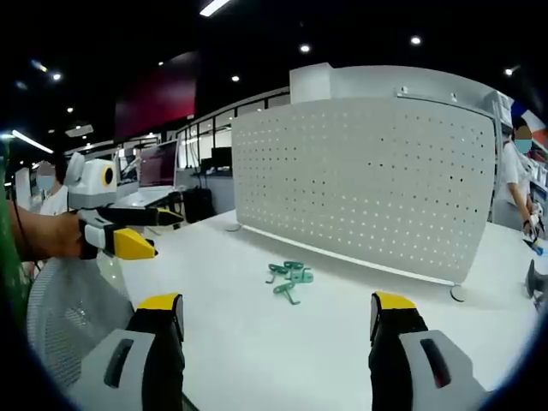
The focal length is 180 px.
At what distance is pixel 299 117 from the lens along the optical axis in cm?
38.5

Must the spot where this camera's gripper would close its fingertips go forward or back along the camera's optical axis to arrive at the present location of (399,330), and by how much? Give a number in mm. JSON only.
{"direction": "back", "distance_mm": 75}

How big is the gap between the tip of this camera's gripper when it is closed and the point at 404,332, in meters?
0.089

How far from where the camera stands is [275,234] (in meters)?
0.536

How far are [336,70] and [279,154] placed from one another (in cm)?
293.9

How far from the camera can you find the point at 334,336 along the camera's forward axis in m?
0.210

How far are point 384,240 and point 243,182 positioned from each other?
43.4cm

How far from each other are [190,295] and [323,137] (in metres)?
0.428

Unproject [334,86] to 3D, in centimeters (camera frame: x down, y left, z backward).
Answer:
(-196.3, -90.1, -224.3)

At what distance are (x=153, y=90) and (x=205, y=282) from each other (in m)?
0.850

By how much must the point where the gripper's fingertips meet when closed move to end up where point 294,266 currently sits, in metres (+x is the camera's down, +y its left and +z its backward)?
(0.064, -0.026, -0.254)

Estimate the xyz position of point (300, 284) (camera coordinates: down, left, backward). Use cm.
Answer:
(14.4, -4.8, -33.6)

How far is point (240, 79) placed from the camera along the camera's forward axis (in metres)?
3.230

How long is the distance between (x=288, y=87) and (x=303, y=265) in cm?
411.4

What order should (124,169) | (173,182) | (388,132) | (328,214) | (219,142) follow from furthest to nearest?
(219,142)
(124,169)
(173,182)
(328,214)
(388,132)

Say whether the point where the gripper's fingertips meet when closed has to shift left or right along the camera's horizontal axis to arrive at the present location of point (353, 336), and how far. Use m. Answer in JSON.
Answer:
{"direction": "right", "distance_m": 0.102}

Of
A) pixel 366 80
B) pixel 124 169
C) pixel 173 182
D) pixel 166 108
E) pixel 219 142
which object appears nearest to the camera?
pixel 166 108

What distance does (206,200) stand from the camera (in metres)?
2.534

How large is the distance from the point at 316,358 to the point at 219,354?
0.430 feet

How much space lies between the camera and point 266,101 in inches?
144.62

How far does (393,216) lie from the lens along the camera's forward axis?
1.033 feet

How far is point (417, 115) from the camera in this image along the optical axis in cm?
22.6

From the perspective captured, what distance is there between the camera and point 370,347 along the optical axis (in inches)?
7.01

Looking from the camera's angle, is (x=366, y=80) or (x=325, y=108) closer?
(x=325, y=108)

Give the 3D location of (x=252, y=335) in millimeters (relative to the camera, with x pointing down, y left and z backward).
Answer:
(182, 37, -221)

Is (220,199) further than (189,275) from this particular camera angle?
Yes

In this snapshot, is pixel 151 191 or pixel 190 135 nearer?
pixel 151 191
